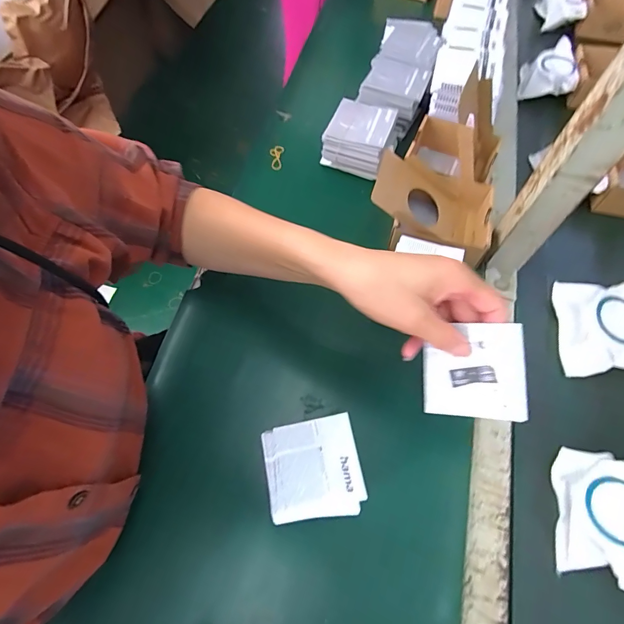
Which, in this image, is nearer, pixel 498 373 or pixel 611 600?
pixel 498 373

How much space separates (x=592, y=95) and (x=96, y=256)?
41.0 centimetres

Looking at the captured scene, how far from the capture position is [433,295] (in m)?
0.286

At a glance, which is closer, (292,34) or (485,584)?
(485,584)

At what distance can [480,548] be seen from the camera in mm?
358

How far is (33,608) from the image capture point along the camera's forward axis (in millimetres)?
268

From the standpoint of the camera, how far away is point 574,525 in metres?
0.360

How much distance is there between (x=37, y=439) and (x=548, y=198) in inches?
18.07

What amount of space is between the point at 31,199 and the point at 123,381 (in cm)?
13.7

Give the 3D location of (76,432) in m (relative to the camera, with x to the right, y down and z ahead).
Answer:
(-0.156, 0.079, 0.246)

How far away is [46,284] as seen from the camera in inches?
8.93

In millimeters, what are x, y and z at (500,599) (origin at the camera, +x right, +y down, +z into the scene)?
(162, 248, 342)

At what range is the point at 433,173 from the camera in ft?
1.600

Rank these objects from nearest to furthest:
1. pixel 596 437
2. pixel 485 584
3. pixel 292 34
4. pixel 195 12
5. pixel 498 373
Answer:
pixel 498 373 < pixel 485 584 < pixel 596 437 < pixel 292 34 < pixel 195 12

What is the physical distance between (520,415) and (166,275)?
1206 mm

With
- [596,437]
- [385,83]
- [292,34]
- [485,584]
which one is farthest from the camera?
[292,34]

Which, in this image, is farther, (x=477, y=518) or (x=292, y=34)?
(x=292, y=34)

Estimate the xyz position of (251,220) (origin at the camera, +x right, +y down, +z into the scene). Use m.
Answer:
(-0.057, -0.085, 0.347)

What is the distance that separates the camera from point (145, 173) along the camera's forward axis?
0.336 m

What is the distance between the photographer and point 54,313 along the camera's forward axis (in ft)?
0.754

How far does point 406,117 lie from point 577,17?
473 mm

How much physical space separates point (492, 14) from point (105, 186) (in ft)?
2.177

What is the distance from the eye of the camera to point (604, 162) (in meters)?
0.335
